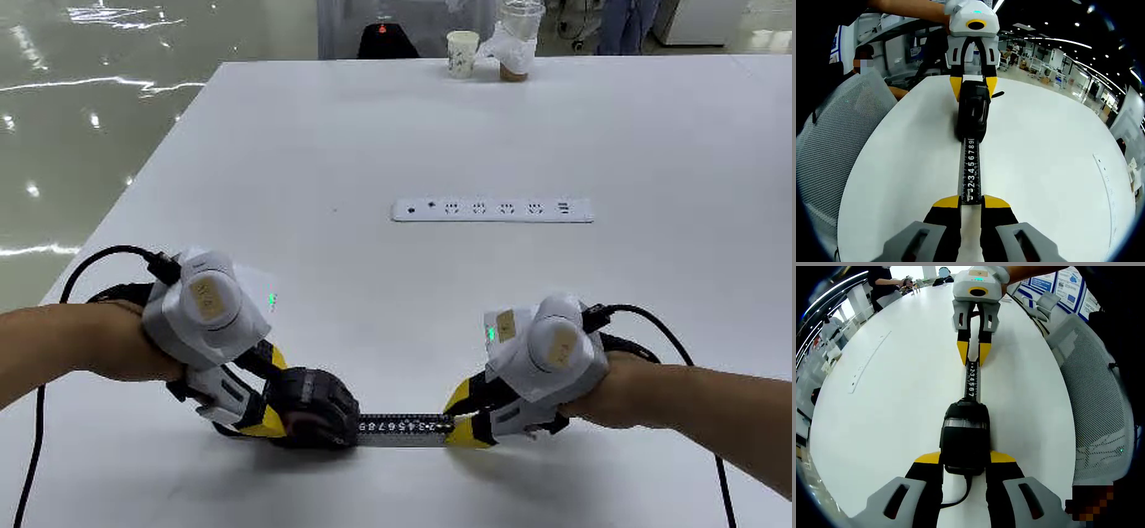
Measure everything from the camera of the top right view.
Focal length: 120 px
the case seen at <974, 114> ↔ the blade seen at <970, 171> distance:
76 mm
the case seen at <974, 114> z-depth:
157 mm
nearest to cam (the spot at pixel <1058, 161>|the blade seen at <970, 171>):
the blade seen at <970, 171>
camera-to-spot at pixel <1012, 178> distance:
150 mm
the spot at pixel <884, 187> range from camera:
121 mm
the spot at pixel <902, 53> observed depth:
1593 mm
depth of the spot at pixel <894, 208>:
105 mm
